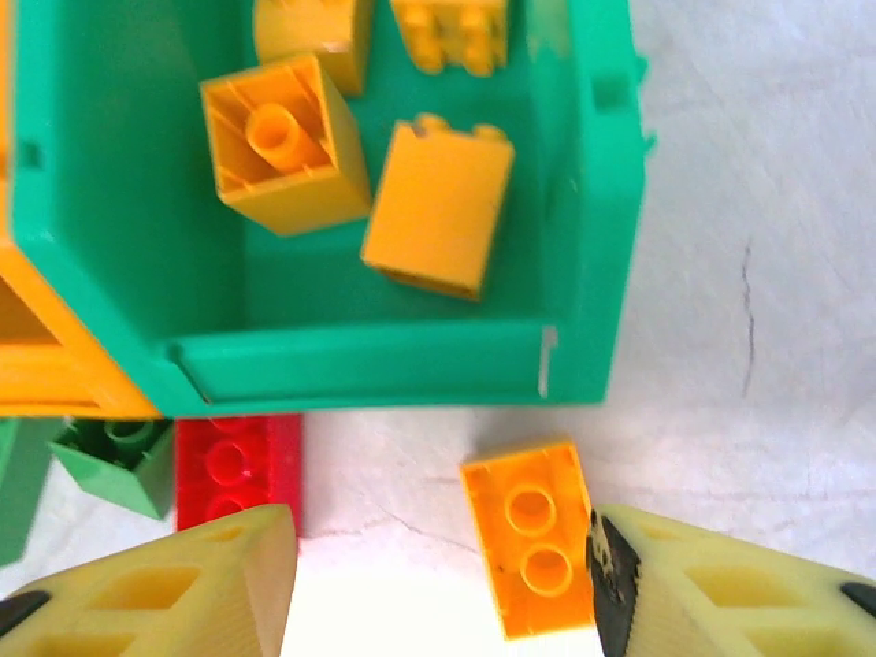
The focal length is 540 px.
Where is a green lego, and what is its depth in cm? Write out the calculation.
Position in the image: (119, 461)
Edges: (66, 469), (173, 469)
Size in the image = 173 − 66 = 107 px
Real size ≈ 3.2 cm
Depth = focal length × real size ÷ size in the image = 540 × 3.2 ÷ 107 = 16.1 cm
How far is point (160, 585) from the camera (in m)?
0.071
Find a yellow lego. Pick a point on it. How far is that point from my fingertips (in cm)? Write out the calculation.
Where the fingertips would meet: at (440, 533), depth ≈ 9.3 cm
Yellow lego: at (290, 171), depth ≈ 14.5 cm
Forward = object depth − fingertip depth = 14.5 − 9.3 = 5.2 cm
Right of the fingertips ≈ -4.0 cm
Down from the fingertips ≈ -7.8 cm
Straight-line distance = √(forward² + right² + down²) = √(5.2² + (-4.0)² + (-7.8)²) = 10.2 cm
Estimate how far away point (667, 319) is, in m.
0.161
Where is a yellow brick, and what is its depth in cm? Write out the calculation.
Position in the image: (330, 28)
Edges: (256, 47), (368, 47)
Size in the image = 368 − 256 = 112 px
Real size ≈ 3.5 cm
Depth = focal length × real size ÷ size in the image = 540 × 3.5 ÷ 112 = 16.9 cm
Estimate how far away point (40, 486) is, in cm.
19.1
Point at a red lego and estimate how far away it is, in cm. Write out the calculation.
Position in the image: (238, 464)
Edges: (177, 474), (301, 474)
Size in the image = 301 − 177 = 124 px
Real size ≈ 3.6 cm
Depth = focal length × real size ÷ size in the image = 540 × 3.6 ÷ 124 = 15.7 cm
